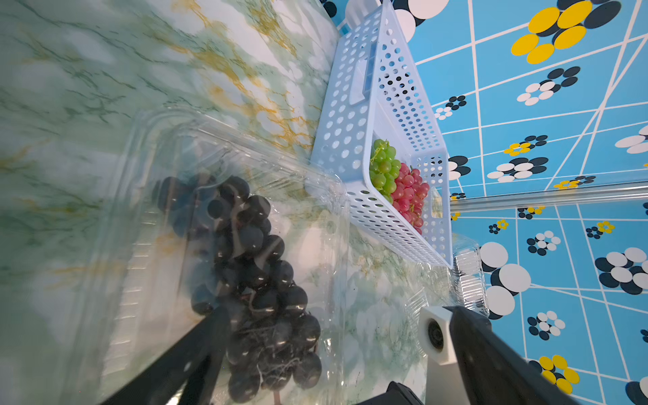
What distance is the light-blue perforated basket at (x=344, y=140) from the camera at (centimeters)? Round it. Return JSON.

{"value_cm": 22}

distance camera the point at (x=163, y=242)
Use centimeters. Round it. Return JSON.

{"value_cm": 14}

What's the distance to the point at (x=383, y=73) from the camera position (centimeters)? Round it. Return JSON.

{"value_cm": 38}

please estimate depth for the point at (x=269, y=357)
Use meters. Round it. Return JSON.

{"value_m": 0.14}

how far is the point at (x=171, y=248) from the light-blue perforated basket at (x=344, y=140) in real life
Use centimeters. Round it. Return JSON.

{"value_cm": 16}

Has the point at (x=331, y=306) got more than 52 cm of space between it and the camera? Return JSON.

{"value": false}

